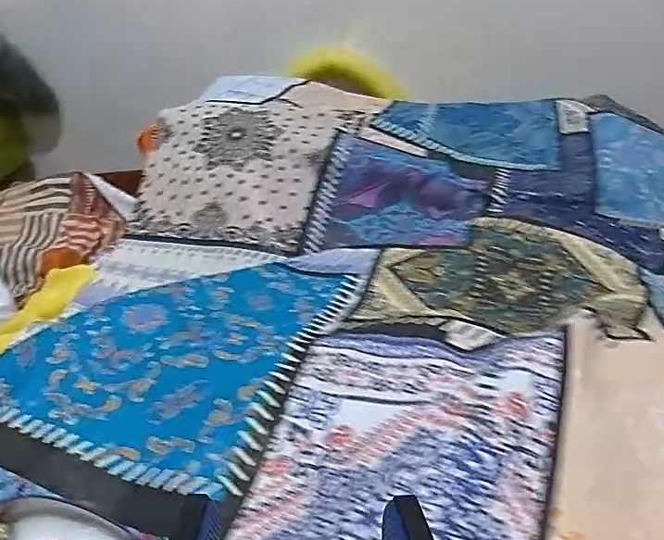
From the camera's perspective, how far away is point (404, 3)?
4.371 feet

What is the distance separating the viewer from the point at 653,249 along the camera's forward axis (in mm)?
543

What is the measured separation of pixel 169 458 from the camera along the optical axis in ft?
1.027

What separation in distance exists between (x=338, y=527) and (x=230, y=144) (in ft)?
1.724

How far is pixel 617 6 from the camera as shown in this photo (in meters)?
1.206

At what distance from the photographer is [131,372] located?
372 mm

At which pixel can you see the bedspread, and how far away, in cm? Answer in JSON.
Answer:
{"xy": [163, 370], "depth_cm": 36.9}

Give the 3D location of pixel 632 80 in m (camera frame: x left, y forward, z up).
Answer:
(-0.784, 1.301, 0.528)

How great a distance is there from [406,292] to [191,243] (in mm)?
274

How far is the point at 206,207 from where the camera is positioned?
0.639 metres

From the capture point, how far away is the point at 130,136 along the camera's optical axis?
65.51 inches

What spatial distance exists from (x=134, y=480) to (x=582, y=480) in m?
0.246

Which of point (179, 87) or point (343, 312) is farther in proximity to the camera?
point (179, 87)

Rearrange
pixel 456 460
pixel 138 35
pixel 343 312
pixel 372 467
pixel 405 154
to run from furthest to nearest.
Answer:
pixel 138 35 > pixel 405 154 > pixel 343 312 > pixel 372 467 > pixel 456 460

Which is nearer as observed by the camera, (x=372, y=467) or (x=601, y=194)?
(x=372, y=467)

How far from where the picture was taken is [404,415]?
0.315 m

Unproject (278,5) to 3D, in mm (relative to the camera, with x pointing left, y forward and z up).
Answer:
(127, 1388, 702)

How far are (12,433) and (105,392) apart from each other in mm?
69
